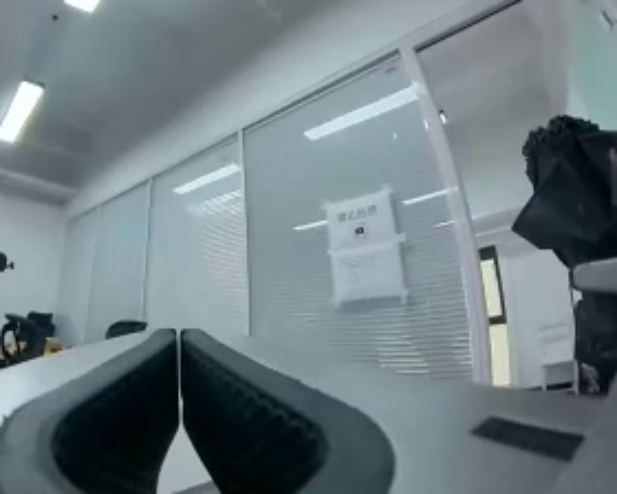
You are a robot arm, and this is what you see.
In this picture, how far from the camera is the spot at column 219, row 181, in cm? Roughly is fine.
Maybe 213cm.
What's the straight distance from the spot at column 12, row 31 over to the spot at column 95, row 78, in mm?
That's roughly 1009mm.
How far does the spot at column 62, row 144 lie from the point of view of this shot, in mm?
Approximately 3420mm.
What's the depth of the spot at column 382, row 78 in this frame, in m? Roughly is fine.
It's roughly 1.58m from the lens.
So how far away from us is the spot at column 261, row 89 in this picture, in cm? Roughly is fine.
I'd estimate 200cm.
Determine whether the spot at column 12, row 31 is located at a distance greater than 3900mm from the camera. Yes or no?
No.
